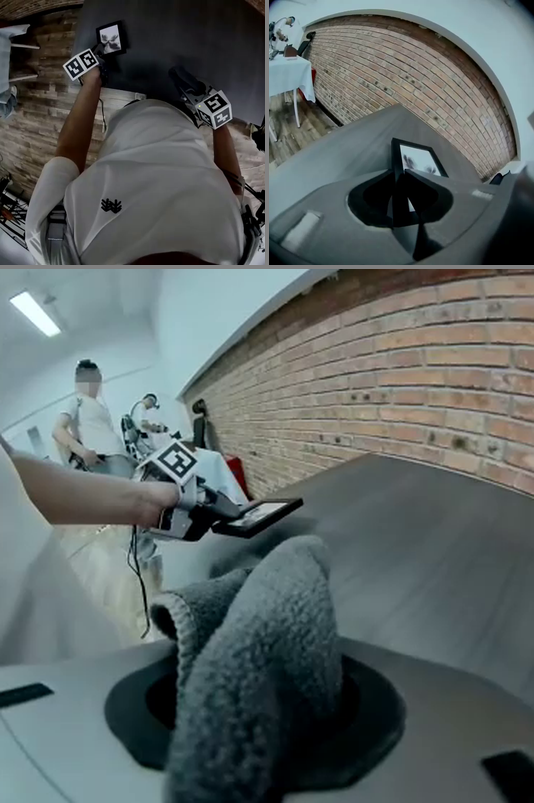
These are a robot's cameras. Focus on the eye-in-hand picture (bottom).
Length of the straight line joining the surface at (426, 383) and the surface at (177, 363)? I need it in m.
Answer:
Around 2.914 m
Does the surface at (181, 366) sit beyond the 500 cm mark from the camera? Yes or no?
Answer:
No
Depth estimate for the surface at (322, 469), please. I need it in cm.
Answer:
Around 109.6 cm
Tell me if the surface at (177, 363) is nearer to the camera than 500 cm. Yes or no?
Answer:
Yes
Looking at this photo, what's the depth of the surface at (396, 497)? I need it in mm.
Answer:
Around 481 mm
